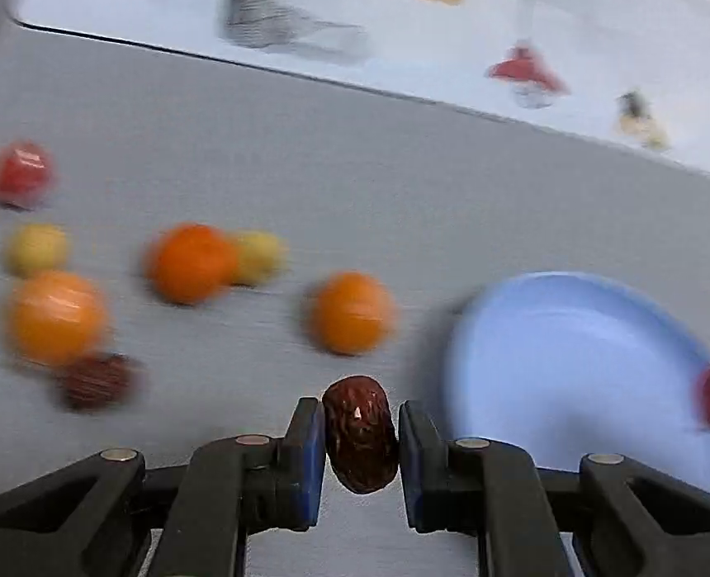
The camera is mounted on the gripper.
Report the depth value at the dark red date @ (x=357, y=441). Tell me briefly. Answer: 13.8 centimeters, roughly.
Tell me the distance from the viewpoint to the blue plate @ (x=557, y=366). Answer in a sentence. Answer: I'd say 31.2 centimeters.
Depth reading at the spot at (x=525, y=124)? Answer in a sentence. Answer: It's roughly 49.2 centimeters from the lens.
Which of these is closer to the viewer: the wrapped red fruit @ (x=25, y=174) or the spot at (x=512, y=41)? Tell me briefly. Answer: The wrapped red fruit @ (x=25, y=174), it seems.
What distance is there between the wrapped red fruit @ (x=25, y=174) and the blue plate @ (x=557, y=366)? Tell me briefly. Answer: 28.8 centimeters or so.
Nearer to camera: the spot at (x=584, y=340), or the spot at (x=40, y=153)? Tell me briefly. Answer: Looks like the spot at (x=40, y=153).
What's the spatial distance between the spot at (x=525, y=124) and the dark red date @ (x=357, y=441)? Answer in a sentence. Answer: It comes to 41.9 centimeters.
